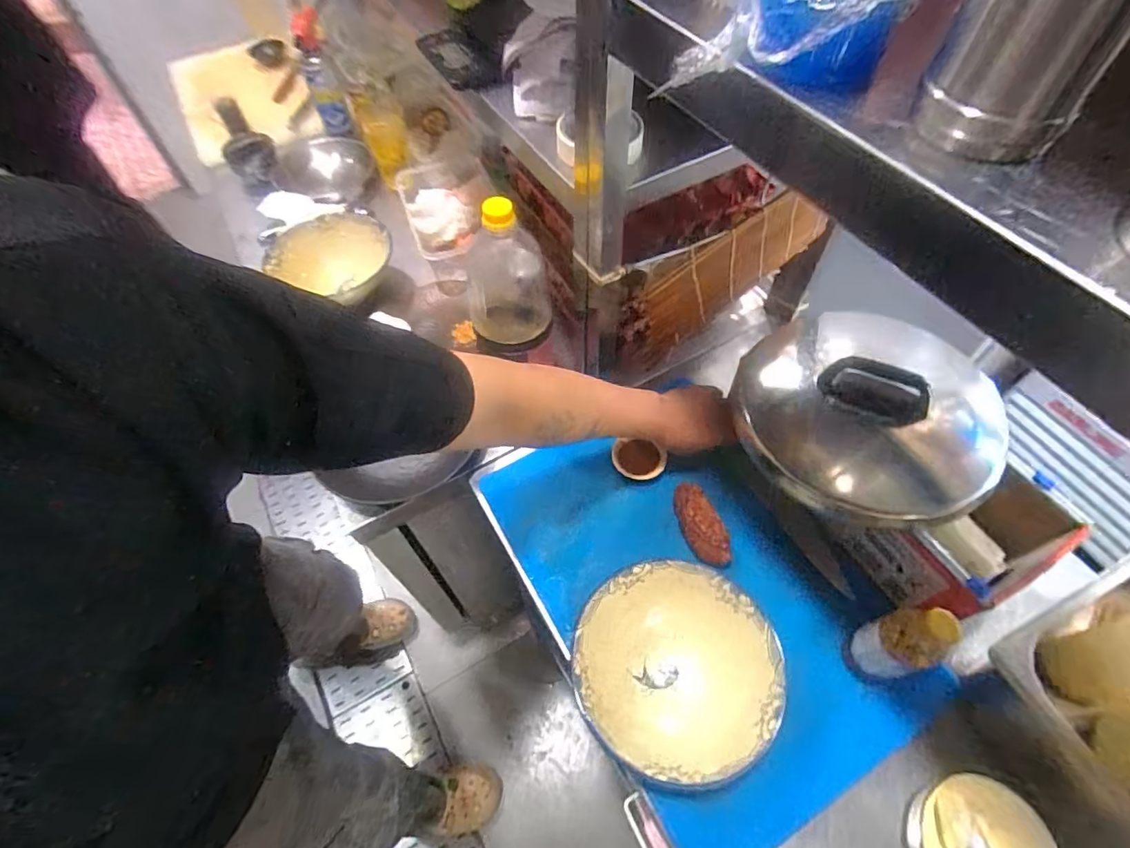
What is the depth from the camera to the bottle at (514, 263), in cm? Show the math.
Opposite edges: (497, 195), (514, 349)
Physical size across the line of sight ≈ 18.3 cm
Size in the image = sqrt((514 - 497)^2 + (349 - 195)^2) = 155 px
Focal length ≈ 550 px
Distance from the camera = focal length * physical size / size in the image = 550 * 18.3 / 155 = 64.9 cm
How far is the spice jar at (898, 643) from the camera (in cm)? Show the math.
Opposite edges: (850, 661), (962, 625)
Physical size across the line of sight ≈ 11.3 cm
Size in the image = sqrt((962 - 850)^2 + (661 - 625)^2) = 118 px
Distance from the camera = focal length * physical size / size in the image = 550 * 11.3 / 118 = 52.7 cm
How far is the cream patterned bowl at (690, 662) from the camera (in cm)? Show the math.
Opposite edges: (678, 560), (678, 789)
Physical size across the line of sight ≈ 23.3 cm
Size in the image = 789 - 560 = 229 px
Distance from the camera = focal length * physical size / size in the image = 550 * 23.3 / 229 = 56.0 cm
